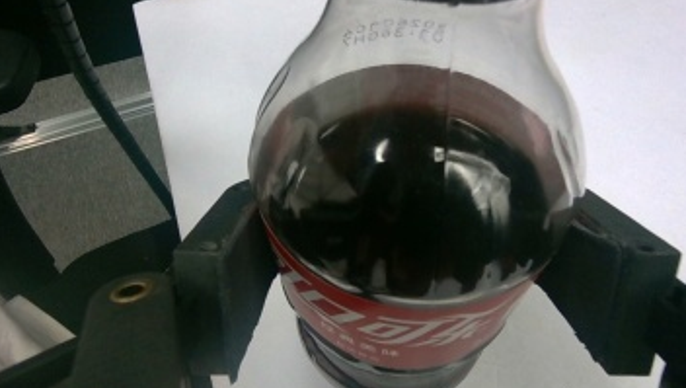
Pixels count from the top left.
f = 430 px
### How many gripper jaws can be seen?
Two jaws

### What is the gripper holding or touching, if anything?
The gripper is holding a clear bottle of dark cola with a red label.

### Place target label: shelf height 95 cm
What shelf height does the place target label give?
The label gives a shelf height of 95 cm.

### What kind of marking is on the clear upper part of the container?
Small printed letters and numbers

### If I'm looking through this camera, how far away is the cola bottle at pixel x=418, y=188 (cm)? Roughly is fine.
Approx. 7 centimetres

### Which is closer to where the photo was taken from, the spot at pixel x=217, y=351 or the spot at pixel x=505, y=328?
The spot at pixel x=217, y=351

